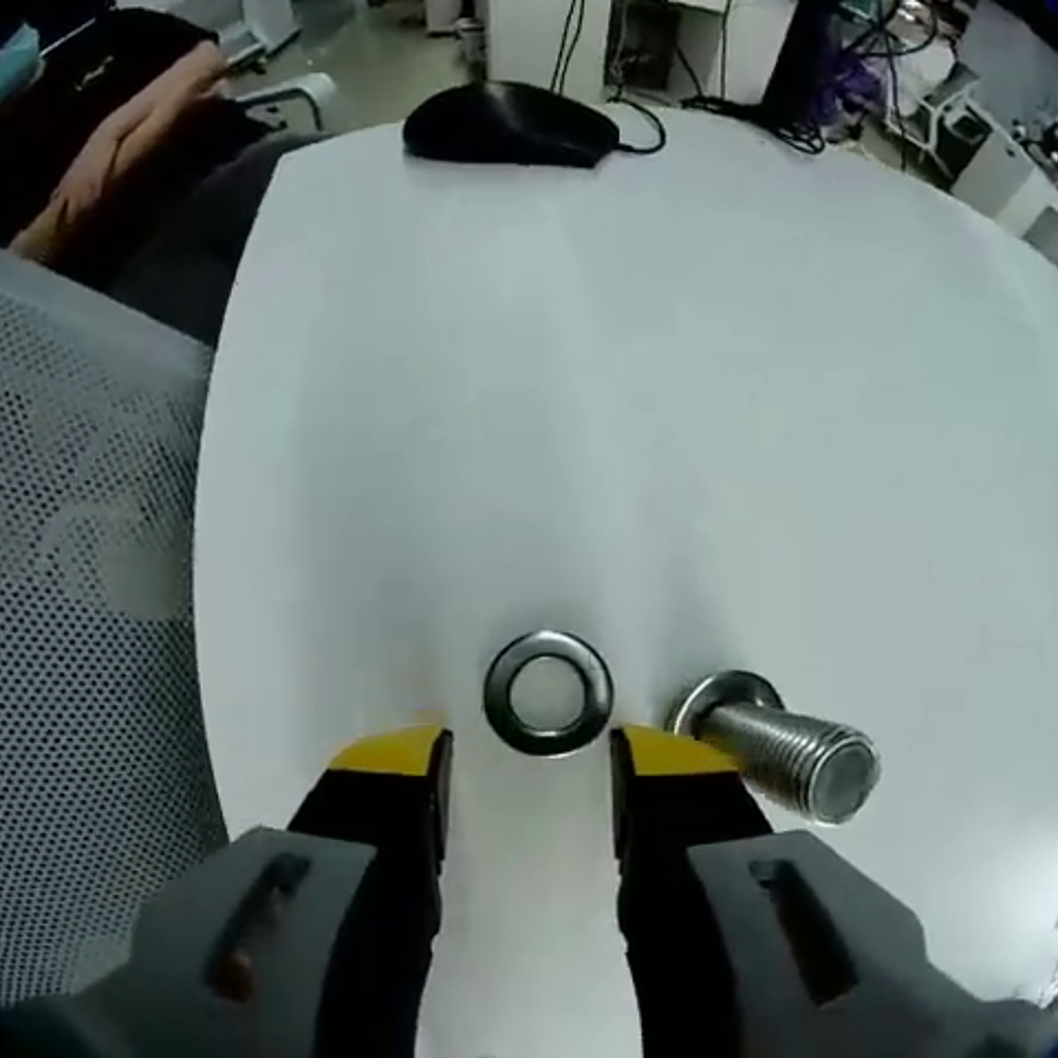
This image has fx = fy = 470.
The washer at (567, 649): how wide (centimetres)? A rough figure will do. About 4 centimetres across.
